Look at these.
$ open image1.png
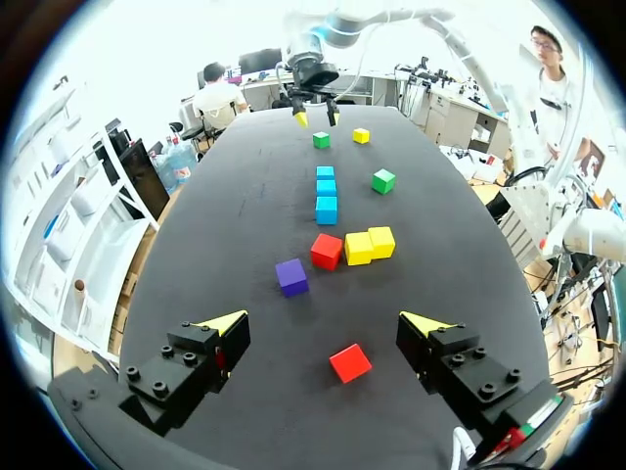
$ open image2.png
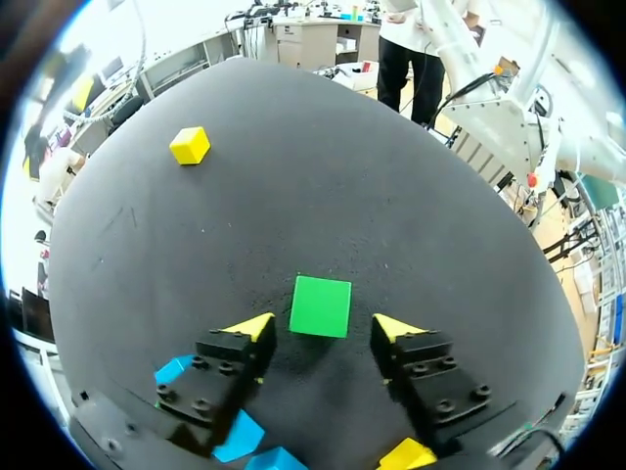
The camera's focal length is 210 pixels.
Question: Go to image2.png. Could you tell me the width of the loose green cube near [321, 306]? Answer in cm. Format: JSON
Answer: {"estimate_cm": 3.1}

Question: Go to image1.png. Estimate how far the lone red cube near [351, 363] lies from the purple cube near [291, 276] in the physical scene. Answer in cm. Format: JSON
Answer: {"estimate_cm": 11.3}

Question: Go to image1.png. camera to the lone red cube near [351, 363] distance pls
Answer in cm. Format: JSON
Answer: {"estimate_cm": 16.6}

